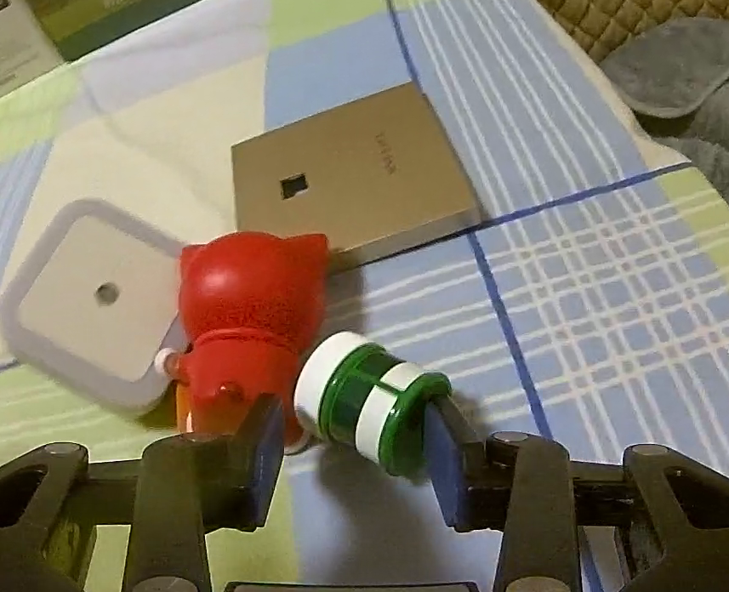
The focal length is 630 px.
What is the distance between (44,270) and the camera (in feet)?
0.648

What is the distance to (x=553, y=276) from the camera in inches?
8.05

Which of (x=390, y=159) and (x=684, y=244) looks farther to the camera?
(x=390, y=159)

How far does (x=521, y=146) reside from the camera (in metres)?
0.244

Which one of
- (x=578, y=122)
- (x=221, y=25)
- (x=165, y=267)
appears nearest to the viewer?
(x=165, y=267)

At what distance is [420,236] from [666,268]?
87 mm

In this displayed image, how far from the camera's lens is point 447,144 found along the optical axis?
0.801 ft

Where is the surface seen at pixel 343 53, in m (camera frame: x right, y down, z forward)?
(-0.011, -0.128, 0.320)

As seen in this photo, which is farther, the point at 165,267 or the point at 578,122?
the point at 578,122

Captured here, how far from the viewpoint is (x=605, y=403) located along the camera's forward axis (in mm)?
172

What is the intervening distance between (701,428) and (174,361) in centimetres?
15.9

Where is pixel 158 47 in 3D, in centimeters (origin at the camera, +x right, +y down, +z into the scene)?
(-14.0, -16.8, 39.4)

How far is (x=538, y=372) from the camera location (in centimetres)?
18.5

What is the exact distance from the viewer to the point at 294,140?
10.63 inches

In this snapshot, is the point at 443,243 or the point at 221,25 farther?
the point at 221,25

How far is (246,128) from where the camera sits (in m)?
0.302

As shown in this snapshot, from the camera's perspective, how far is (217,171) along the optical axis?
287 millimetres

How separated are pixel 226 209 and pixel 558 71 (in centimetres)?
16.1

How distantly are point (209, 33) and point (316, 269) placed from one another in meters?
0.258

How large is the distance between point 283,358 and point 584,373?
0.291ft

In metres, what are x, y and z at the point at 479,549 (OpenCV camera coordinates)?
(0.030, 0.067, 0.158)

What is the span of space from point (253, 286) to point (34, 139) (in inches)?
10.83

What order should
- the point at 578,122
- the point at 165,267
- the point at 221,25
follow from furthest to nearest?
1. the point at 221,25
2. the point at 578,122
3. the point at 165,267
